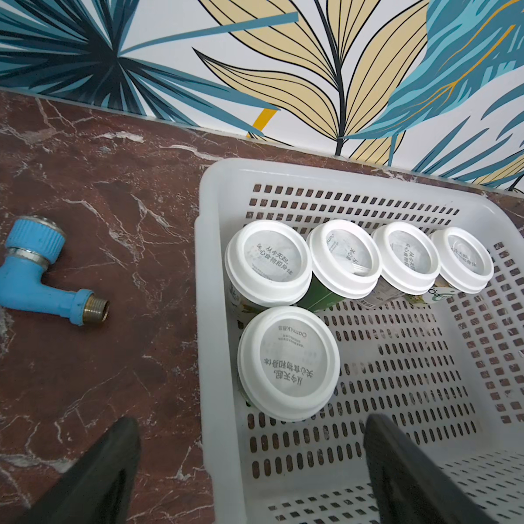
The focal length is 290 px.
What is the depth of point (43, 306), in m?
0.230
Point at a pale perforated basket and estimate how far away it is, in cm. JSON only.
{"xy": [486, 372], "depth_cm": 32.3}
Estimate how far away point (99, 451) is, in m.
0.075
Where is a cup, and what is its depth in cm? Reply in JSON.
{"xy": [288, 352], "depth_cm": 20.8}
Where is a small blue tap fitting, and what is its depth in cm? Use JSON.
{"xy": [12, 286], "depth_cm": 22.5}
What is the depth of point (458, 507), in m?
0.059
